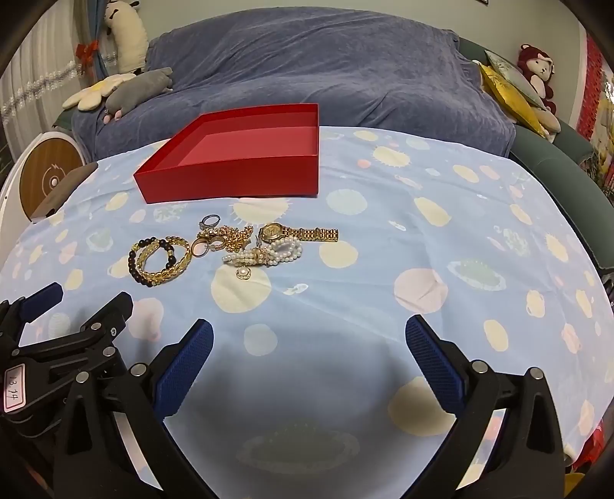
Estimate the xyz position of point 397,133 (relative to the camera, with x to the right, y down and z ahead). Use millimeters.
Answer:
(186, -238, 420)

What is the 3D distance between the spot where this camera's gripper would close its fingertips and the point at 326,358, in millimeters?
43

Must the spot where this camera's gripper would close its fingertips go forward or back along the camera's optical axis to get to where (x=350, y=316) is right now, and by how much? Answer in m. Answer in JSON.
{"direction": "forward", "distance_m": 0.039}

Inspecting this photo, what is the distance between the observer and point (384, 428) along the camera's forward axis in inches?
4.40

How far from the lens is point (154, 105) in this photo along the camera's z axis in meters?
0.772

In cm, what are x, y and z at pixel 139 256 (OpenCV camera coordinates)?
(-18.0, 0.7, 20.8)

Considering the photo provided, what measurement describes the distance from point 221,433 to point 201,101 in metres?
1.039

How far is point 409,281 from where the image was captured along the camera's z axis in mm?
188

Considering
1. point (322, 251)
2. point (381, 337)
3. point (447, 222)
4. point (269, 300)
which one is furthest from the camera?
point (447, 222)

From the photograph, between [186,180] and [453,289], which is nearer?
[453,289]

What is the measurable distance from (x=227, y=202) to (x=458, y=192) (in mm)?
311

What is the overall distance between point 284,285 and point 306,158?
0.421ft

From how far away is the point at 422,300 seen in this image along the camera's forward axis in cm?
17.4

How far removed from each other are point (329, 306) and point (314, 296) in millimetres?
14

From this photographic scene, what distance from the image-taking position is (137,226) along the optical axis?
0.241 metres

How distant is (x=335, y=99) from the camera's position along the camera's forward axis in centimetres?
72.8

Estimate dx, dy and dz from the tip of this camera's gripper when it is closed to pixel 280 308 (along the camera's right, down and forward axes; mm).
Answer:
(-21, 8, 44)

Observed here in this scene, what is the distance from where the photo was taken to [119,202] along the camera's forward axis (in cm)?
28.0

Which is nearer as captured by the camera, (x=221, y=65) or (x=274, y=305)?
(x=274, y=305)

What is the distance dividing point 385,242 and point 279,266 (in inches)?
4.01

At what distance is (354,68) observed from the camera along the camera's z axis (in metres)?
0.911

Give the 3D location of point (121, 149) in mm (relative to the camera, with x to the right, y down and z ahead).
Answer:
(-888, -475, 792)

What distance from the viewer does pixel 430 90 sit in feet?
2.595

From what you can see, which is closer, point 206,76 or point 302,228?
point 302,228

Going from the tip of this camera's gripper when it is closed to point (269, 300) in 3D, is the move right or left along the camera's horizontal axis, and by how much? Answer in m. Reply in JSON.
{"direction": "left", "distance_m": 0.030}

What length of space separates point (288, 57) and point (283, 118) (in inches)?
34.09

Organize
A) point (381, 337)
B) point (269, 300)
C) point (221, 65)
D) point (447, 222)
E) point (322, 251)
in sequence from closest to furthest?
1. point (381, 337)
2. point (269, 300)
3. point (322, 251)
4. point (447, 222)
5. point (221, 65)
